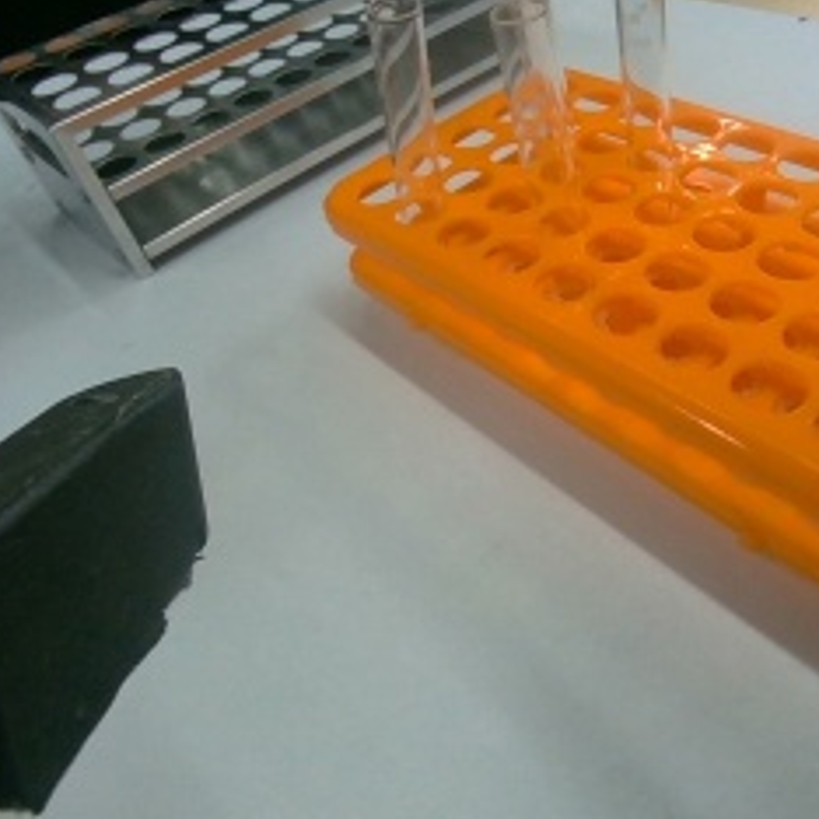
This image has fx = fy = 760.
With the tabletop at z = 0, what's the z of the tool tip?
The drop is 98 millimetres.
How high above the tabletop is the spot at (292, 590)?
It's 0 millimetres up.
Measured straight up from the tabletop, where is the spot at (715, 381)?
Its height is 49 millimetres.
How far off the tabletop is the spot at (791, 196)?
It's 47 millimetres up.
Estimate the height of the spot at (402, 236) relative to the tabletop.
It's 47 millimetres up.
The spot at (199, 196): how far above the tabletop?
Its height is 19 millimetres.
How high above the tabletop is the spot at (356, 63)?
It's 42 millimetres up.
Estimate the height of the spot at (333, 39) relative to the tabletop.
Its height is 46 millimetres.
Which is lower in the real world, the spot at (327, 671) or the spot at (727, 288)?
The spot at (327, 671) is lower.
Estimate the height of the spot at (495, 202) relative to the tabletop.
Its height is 45 millimetres.
